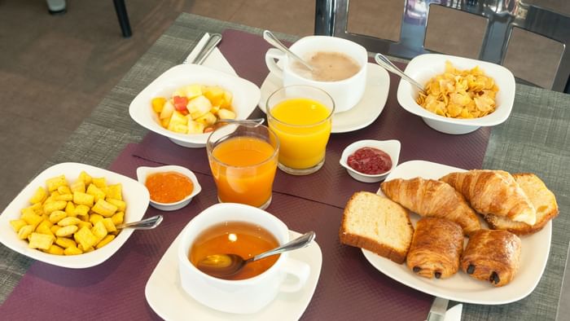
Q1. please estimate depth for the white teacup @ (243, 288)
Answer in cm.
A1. 86.9 centimeters

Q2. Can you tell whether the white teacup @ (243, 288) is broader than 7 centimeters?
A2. Yes

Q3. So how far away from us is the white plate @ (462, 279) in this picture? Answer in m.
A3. 0.944 meters

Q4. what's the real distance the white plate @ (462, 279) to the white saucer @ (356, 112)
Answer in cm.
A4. 28.2 centimeters

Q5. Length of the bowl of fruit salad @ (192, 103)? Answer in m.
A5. 0.162 meters

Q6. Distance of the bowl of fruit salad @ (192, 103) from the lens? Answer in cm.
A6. 108.3 centimeters

